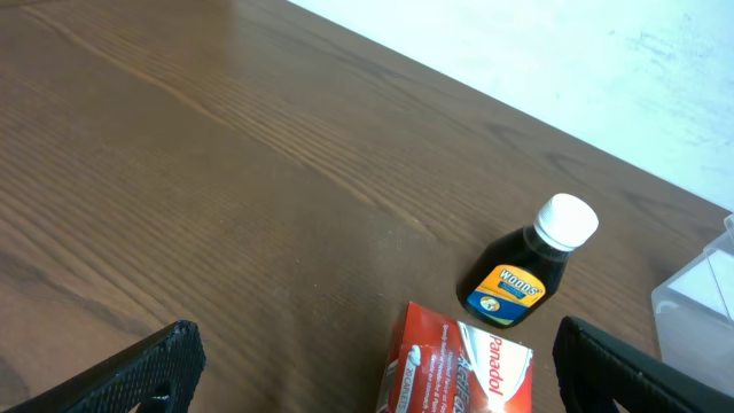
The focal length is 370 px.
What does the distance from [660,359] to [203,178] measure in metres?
0.409

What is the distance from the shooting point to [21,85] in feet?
1.068

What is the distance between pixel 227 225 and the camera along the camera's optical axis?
0.282m

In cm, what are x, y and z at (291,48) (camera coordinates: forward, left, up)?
(51.5, 10.9, 22.0)

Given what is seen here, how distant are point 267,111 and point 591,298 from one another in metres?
0.365

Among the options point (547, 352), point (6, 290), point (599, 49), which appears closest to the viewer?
point (6, 290)

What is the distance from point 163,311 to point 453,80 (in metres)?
0.518

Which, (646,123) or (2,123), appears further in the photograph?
(646,123)

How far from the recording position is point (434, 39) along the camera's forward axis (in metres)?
0.578

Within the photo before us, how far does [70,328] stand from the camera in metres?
0.206

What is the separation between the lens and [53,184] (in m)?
0.266

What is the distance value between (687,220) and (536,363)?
0.371 m

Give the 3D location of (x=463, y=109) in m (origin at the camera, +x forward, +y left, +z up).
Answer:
(0.527, -0.132, 0.139)

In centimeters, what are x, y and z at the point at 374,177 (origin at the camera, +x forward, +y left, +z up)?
(36.9, -0.4, 3.0)

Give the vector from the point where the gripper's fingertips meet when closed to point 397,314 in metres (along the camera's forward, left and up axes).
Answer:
(0.173, -0.020, -0.044)

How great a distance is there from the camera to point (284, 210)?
0.307 metres

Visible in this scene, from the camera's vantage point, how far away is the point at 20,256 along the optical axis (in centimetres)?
22.5

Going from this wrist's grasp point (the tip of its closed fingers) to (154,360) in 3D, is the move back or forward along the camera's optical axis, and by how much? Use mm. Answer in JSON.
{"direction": "back", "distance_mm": 20}

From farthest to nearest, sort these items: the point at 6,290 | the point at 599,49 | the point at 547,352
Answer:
the point at 599,49 → the point at 547,352 → the point at 6,290

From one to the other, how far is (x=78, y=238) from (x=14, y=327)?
0.205ft

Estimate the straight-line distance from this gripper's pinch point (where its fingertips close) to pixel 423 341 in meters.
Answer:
0.139

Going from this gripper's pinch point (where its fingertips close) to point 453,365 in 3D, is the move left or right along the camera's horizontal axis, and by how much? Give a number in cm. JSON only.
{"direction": "right", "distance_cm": 4.9}

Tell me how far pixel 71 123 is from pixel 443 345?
0.345 meters

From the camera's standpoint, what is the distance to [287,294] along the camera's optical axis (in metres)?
0.256

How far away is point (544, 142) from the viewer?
0.523 metres

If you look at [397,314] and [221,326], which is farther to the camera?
[397,314]

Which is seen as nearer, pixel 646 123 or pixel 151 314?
pixel 151 314
